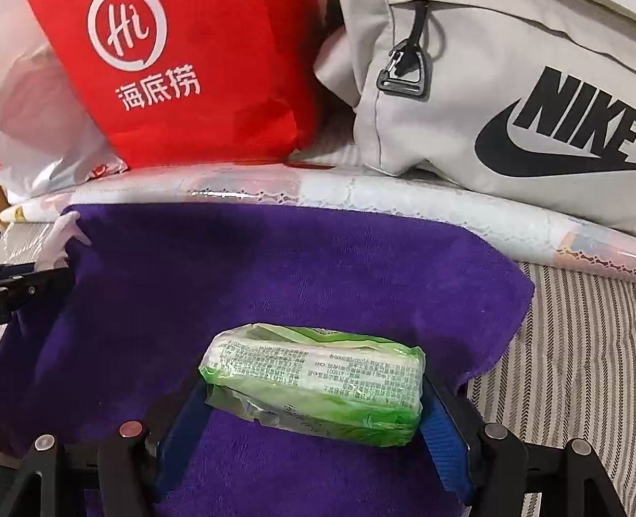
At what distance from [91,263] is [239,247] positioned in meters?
0.151

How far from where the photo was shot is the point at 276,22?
171 millimetres

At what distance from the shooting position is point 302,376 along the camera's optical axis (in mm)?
88

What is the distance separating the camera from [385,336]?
0.162 metres

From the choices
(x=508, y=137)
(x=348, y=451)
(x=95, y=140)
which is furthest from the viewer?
(x=95, y=140)

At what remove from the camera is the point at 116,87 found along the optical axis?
217 millimetres

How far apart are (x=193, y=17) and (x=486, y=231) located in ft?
0.759

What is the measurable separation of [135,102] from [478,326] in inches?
12.14

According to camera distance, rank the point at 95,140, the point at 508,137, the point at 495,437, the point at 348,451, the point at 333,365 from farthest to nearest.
the point at 95,140 > the point at 508,137 > the point at 348,451 > the point at 333,365 > the point at 495,437

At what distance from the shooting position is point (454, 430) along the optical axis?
0.067m

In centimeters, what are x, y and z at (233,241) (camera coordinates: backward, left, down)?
(-19.9, 5.3, -1.1)

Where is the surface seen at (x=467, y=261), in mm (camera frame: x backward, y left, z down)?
(-148, -75, 1)

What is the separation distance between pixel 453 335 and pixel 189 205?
17.8 centimetres

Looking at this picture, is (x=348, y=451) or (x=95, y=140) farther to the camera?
(x=95, y=140)

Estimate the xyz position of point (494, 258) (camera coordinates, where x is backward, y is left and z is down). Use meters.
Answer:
(-0.146, -0.090, -0.001)

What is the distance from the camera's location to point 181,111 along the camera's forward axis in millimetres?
233

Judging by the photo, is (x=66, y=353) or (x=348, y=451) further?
(x=66, y=353)

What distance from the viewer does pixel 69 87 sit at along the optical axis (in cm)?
24.4

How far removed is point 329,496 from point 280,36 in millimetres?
273

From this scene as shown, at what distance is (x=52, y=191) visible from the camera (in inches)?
11.03

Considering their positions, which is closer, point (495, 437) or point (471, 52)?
point (495, 437)

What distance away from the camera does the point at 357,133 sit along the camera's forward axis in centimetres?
22.2

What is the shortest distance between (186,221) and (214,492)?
16.9 cm
